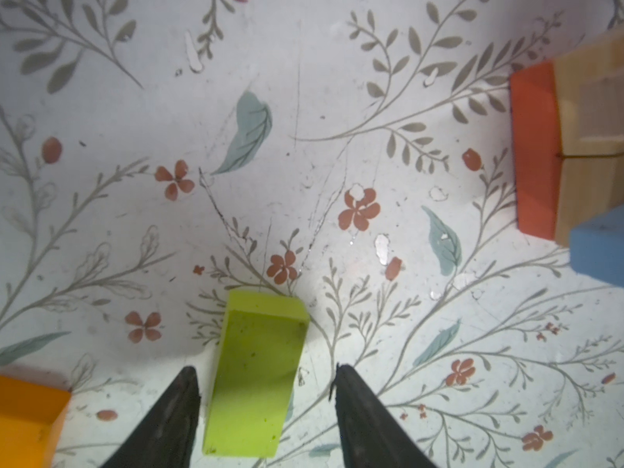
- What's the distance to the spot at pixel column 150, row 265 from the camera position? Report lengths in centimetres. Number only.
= 8.8
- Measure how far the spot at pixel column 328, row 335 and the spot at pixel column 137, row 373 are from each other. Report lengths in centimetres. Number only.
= 8.0
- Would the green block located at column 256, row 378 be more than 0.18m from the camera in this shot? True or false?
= false
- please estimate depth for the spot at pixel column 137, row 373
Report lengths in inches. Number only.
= 3.8
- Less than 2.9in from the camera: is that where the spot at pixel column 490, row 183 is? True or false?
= false
